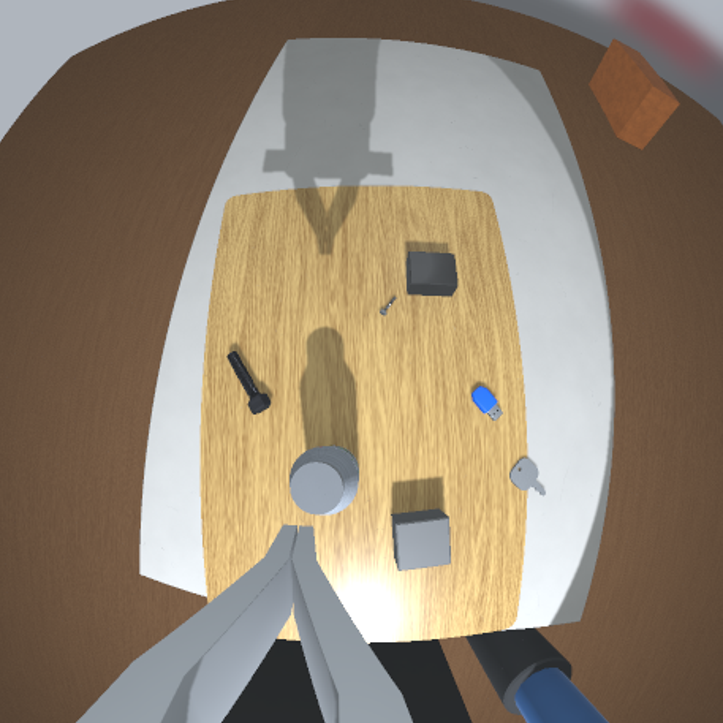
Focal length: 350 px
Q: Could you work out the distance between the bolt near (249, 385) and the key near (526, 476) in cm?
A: 28.2 cm.
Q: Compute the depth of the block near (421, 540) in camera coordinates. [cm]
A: 25.6 cm.
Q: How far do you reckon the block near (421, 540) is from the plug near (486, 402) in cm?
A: 14.0 cm.
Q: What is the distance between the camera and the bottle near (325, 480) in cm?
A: 18.5 cm.
